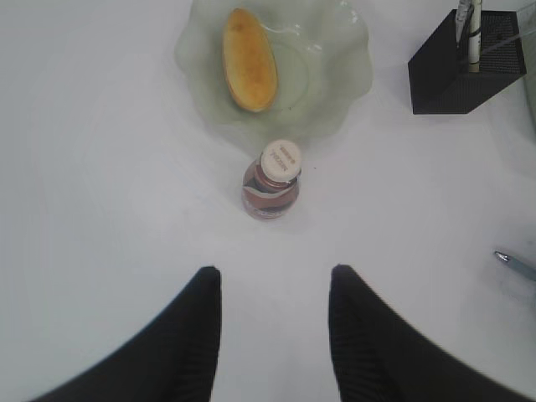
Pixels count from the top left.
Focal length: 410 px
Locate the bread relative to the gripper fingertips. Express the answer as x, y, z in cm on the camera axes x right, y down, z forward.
[-2.3, -16.9, 32.0]

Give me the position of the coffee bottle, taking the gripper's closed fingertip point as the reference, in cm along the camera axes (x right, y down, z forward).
[0.1, -3.9, 20.1]

